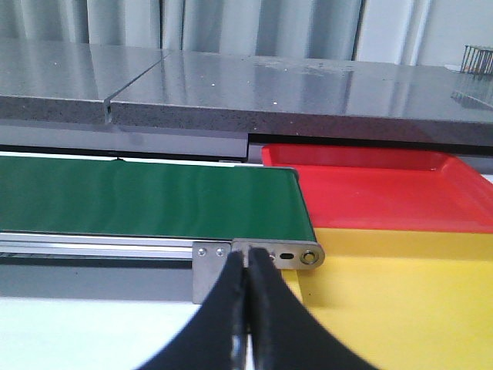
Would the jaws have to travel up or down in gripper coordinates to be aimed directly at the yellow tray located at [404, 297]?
It's down in the gripper's frame.

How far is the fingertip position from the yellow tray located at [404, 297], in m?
I estimate 0.304 meters.

